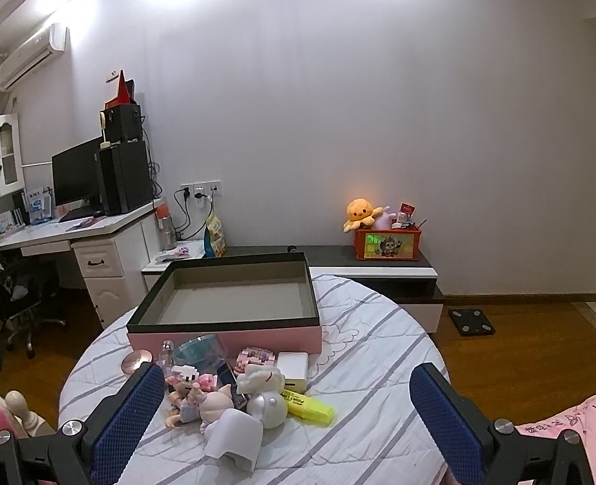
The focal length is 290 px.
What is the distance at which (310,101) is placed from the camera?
1.415 metres

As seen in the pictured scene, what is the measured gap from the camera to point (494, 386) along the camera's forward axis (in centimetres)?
103.1

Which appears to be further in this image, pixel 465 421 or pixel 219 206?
pixel 219 206

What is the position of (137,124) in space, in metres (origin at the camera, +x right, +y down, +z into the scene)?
(-0.869, -0.688, 1.358)

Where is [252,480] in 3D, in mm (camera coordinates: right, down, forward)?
(-41, 218, 202)

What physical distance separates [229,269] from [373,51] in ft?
4.625

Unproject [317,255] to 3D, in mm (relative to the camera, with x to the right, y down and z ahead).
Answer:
(101, 68, 1505)

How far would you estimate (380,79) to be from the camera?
1.343 meters

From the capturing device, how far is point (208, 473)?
20.7 cm

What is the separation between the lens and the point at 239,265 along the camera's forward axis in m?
0.587

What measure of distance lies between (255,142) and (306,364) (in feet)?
4.505

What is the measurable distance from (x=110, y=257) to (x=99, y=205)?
0.561m

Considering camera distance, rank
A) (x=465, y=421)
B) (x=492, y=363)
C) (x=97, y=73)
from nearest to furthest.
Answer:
1. (x=465, y=421)
2. (x=492, y=363)
3. (x=97, y=73)

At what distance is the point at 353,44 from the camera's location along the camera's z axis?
1288 mm

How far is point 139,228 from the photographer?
136.1 cm

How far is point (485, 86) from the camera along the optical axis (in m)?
1.267

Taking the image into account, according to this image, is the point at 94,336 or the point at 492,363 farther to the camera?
the point at 94,336

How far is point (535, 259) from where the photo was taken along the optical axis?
1.556m

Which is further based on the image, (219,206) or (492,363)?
(219,206)

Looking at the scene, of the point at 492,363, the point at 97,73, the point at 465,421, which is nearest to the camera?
the point at 465,421

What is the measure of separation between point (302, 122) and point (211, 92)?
526mm

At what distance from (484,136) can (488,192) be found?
333 mm

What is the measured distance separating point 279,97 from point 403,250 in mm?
1012
